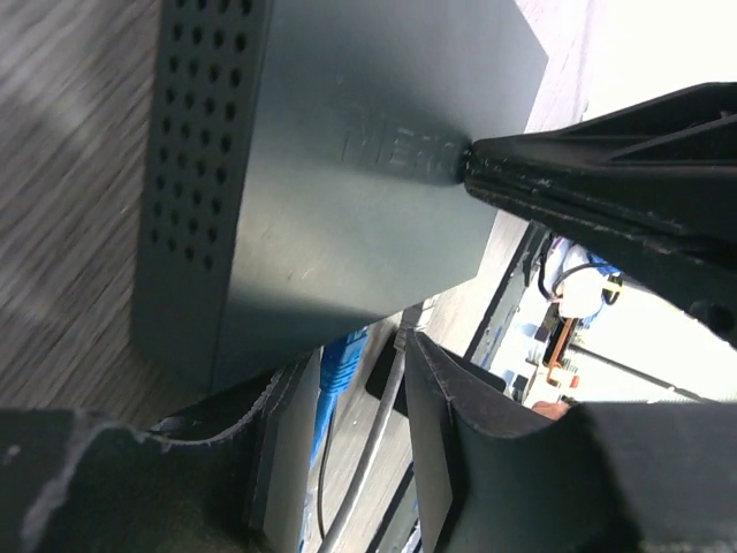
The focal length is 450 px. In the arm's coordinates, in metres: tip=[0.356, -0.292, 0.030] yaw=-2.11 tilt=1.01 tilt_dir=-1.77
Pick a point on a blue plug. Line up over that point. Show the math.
Blue plug: at (339, 371)
Going straight down, the gripper lands at: (359, 334)
Gap right in the image ≈ -0.012 m
Gap up in the image ≈ -0.007 m
Image right, in the arm's axes = (cos(yaw), sin(yaw)) = (cos(-2.11), sin(-2.11)) = (-0.513, -0.858)
Image up, in the arm's axes = (-sin(yaw), cos(yaw)) = (0.858, -0.513)
Move = gap right * image right + gap up * image up = -0.012 * (-0.513, -0.858) + (-0.007) * (0.858, -0.513) = (0.000, 0.014) m
Goal = tip + move = (0.356, -0.292) + (0.000, 0.014) = (0.356, -0.278) m
Length of the move = sqrt(0.000^2 + 0.014^2) = 0.014 m
Lined up to begin with (within 0.02 m)? 0.014 < 0.02, so yes
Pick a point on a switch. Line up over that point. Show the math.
Switch: at (346, 196)
Going straight down, the gripper lands at: (359, 334)
Gap right in the image ≈ -0.023 m
Gap up in the image ≈ 0.060 m
Image right, in the arm's axes = (cos(yaw), sin(yaw)) = (cos(-2.11), sin(-2.11)) = (-0.513, -0.858)
Image up, in the arm's axes = (-sin(yaw), cos(yaw)) = (0.858, -0.513)
Move = gap right * image right + gap up * image up = -0.023 * (-0.513, -0.858) + 0.060 * (0.858, -0.513) = (0.063, -0.011) m
Goal = tip + move = (0.356, -0.292) + (0.063, -0.011) = (0.419, -0.303) m
Length of the move = sqrt(0.063^2 + (-0.011)^2) = 0.064 m
Lined up to begin with (within 0.02 m)? 0.064 >= 0.02, so no
